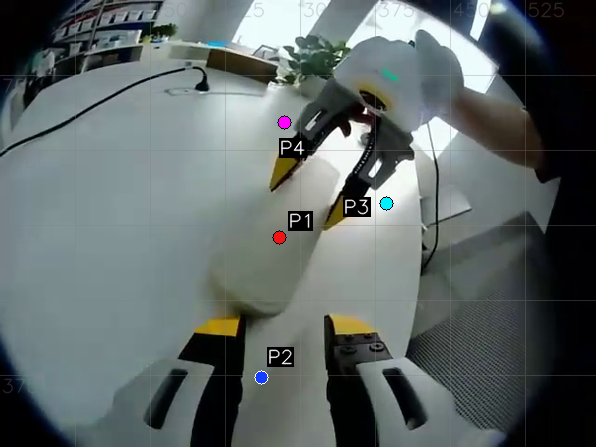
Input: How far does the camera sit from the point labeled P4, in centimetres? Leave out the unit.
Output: 40.3
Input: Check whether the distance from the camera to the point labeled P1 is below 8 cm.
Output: No.
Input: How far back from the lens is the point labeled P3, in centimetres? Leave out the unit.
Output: 37.1
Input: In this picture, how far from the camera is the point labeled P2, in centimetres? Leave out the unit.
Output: 10.3
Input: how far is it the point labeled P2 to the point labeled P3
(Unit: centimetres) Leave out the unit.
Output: 37.5
